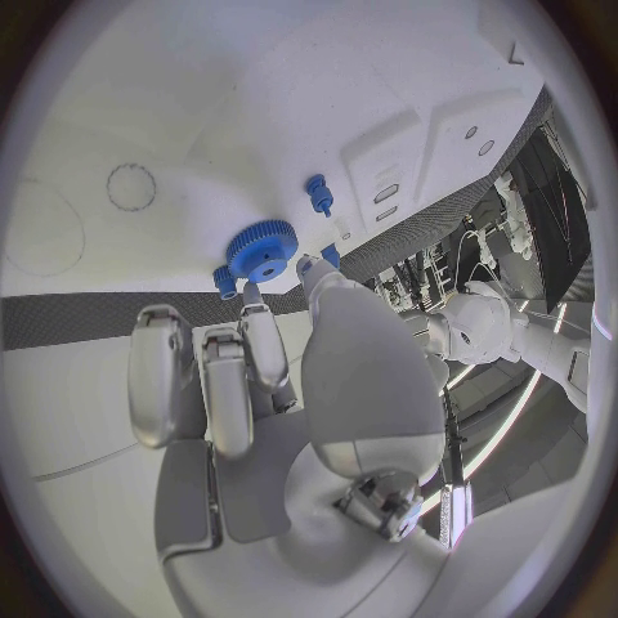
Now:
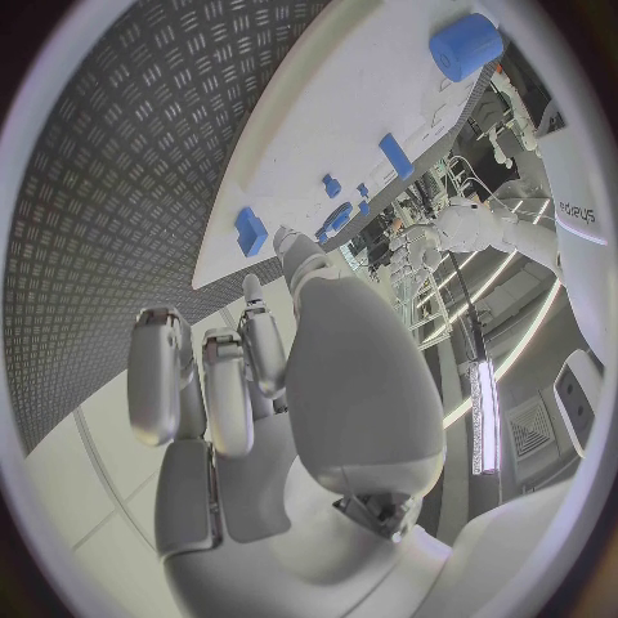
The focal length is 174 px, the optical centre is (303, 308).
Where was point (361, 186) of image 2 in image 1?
[319, 181]
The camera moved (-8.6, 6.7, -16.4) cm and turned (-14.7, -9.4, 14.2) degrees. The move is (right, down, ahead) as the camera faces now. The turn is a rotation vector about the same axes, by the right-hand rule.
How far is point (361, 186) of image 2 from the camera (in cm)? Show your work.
Same point in image 1: (319, 181)
Lens distortion: too large to triangulate
Depth by eye ≈ 24.0 cm
